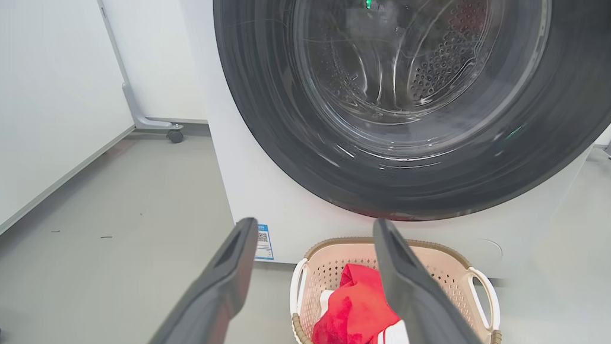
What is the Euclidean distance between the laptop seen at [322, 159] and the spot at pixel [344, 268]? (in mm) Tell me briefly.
I don't see the laptop anywhere in the frame.

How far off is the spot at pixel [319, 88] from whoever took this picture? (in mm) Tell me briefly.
Estimated at 421 millimetres.

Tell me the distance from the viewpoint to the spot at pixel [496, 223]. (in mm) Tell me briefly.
It's 460 millimetres away.

